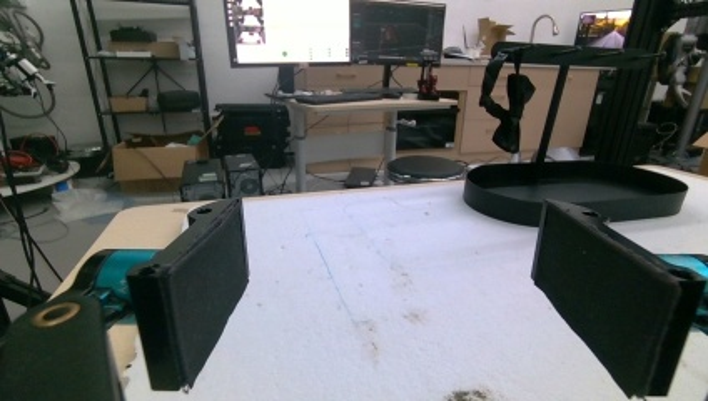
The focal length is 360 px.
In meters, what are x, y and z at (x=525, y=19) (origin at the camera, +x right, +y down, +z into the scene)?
(1.483, -1.574, 3.125)

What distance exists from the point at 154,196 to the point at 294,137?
104.8 cm

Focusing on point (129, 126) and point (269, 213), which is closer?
point (269, 213)

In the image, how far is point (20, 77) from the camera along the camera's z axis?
6.664 feet

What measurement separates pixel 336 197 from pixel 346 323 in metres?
0.245

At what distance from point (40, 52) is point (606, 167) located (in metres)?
3.181

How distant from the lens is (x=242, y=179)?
1666 millimetres

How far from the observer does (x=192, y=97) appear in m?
2.606

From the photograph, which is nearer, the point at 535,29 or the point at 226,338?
the point at 226,338

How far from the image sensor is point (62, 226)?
1878 mm

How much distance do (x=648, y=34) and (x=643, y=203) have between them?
116.0cm

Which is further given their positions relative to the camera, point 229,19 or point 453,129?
point 453,129

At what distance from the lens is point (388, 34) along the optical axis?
6.180 feet

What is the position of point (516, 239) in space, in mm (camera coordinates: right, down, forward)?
(169, 41, 376)

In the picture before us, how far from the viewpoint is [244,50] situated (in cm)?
154.5

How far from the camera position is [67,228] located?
1.866 meters

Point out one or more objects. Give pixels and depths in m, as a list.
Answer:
- tray (576, 191): 0.526 m

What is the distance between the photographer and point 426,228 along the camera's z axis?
0.398 metres
